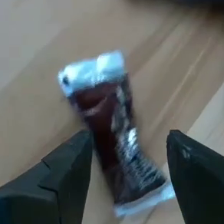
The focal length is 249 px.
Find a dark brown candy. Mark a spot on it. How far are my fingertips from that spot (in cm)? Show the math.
Where the fingertips would meet: at (132, 142), depth ~ 11.0 cm
Dark brown candy: at (109, 130), depth ~ 11.5 cm
Ahead = object depth - fingertip depth = 11.5 - 11.0 = 0.5 cm
Right of the fingertips ~ -1.0 cm
Down from the fingertips ~ -0.5 cm
Straight-line distance = sqrt(ahead**2 + right**2 + down**2) = sqrt(0.5**2 + (-1.0)**2 + (-0.5)**2) = 1.2 cm
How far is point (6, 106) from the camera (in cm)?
11.5
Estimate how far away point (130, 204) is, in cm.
12.1
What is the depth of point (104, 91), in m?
0.116
